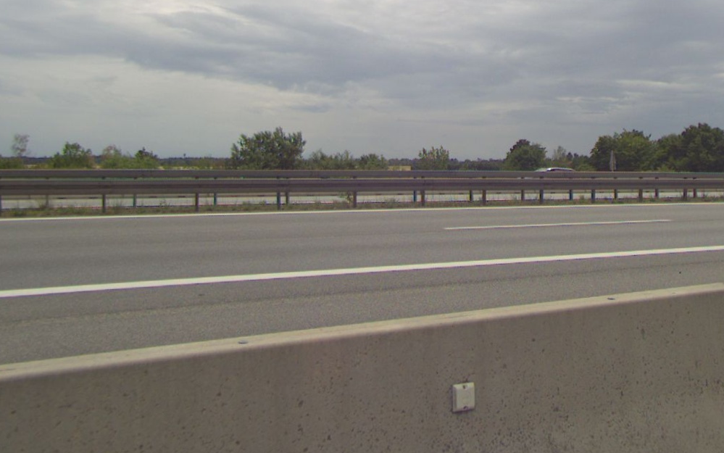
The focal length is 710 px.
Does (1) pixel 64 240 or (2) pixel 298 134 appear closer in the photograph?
(1) pixel 64 240

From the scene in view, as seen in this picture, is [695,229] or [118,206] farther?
[118,206]

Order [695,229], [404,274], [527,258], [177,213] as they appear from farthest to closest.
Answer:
[177,213], [695,229], [527,258], [404,274]

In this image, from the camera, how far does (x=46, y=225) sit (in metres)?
12.7

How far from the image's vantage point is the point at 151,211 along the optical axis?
1506 cm

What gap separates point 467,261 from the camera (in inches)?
364

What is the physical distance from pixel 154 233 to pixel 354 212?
480 centimetres

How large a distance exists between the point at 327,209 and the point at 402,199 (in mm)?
3741

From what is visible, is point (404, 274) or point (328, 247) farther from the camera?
point (328, 247)

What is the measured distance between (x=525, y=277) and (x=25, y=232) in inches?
315

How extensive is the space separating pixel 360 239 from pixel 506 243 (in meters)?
2.23

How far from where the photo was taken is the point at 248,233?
1166 cm

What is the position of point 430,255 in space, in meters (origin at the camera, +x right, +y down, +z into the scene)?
(0.93, 0.37, 9.68)

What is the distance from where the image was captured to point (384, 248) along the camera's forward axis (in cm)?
1005

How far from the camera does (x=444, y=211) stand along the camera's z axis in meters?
15.9

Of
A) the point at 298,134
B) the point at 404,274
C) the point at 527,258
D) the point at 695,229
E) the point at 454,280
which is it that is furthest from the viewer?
the point at 298,134

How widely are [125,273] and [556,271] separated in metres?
5.03

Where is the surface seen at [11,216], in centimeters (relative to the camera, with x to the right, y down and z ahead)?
(-651, -22, 1395)

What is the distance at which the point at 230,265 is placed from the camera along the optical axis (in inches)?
338

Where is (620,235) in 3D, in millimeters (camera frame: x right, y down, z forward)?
(4379, 153, 11887)

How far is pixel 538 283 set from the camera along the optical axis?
782 centimetres

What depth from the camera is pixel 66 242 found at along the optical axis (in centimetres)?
1055

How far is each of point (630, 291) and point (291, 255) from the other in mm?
4388
